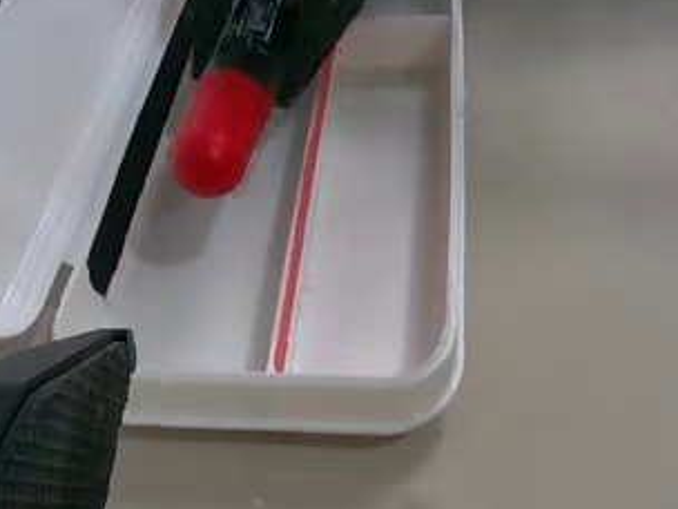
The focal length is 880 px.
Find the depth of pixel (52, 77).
21.3 cm
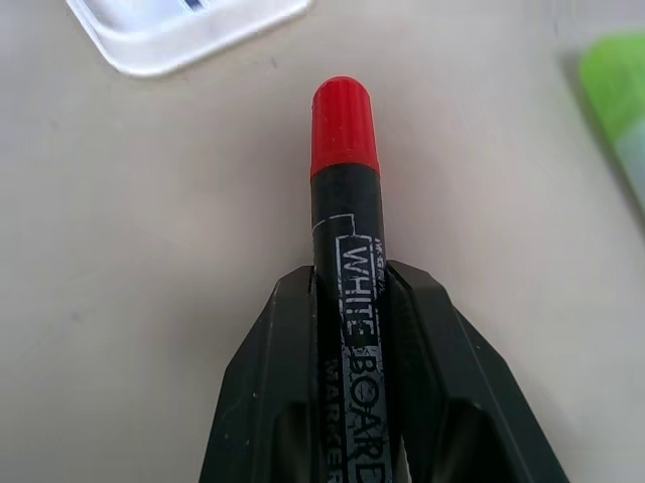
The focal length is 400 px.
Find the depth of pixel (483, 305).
10.9 cm
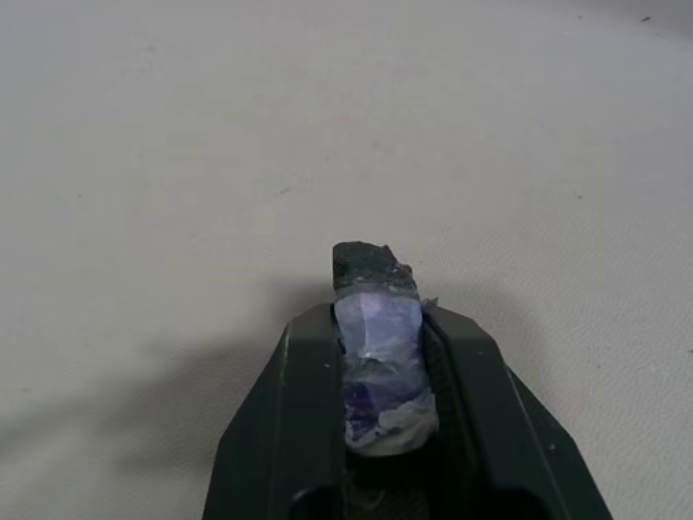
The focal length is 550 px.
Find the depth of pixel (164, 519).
8.5 cm
